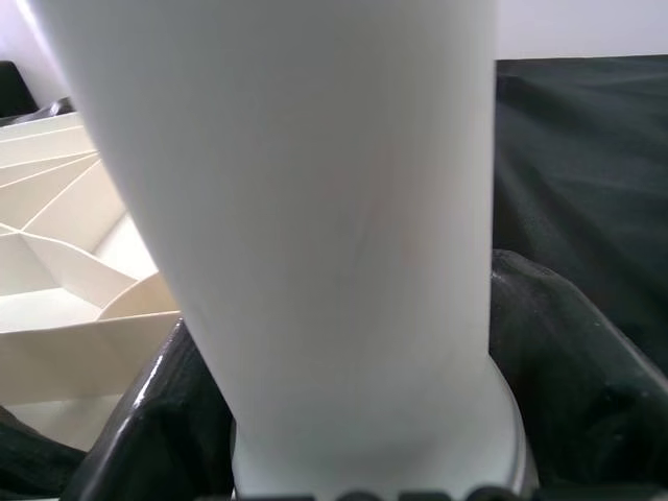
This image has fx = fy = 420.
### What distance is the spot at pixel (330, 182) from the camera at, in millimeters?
About 48 millimeters

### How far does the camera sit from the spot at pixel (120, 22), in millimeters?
About 42 millimeters

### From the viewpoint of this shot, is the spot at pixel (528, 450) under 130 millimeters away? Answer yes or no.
Yes

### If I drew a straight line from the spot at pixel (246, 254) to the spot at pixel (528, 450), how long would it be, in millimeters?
About 51 millimeters

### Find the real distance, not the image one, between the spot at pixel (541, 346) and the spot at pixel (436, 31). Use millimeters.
About 45 millimeters

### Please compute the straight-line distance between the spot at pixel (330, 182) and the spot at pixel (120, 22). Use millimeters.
About 27 millimeters

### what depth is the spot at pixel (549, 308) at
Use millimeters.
About 62 millimeters

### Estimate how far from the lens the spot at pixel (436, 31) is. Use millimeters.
About 42 millimeters

